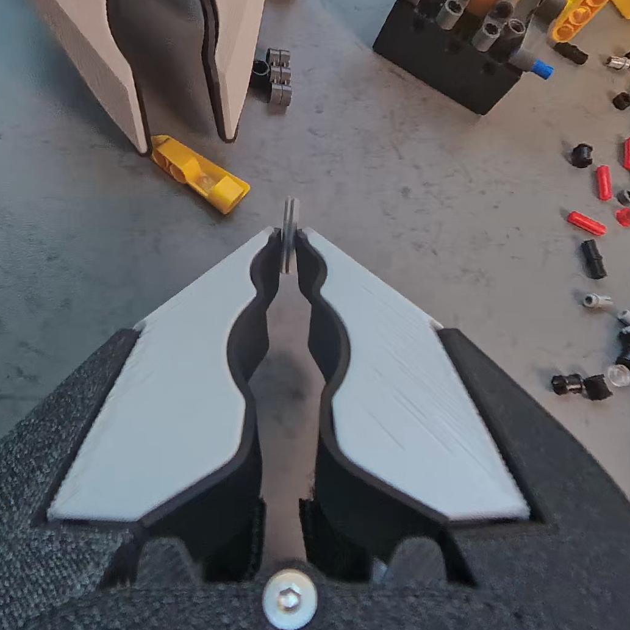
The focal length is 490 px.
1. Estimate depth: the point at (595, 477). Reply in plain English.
Roughly 7.2 cm from the viewpoint.
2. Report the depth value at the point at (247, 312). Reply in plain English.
It's roughly 10.0 cm from the lens.
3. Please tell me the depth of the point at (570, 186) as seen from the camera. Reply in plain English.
The point at (570, 186) sits about 21.4 cm away.
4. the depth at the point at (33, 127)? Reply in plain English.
It's roughly 15.2 cm from the lens.
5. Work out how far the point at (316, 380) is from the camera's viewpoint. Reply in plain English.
That's 16.0 cm.
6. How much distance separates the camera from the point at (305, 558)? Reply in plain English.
I'd say 14.6 cm.
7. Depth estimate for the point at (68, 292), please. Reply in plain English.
I'd say 14.4 cm.
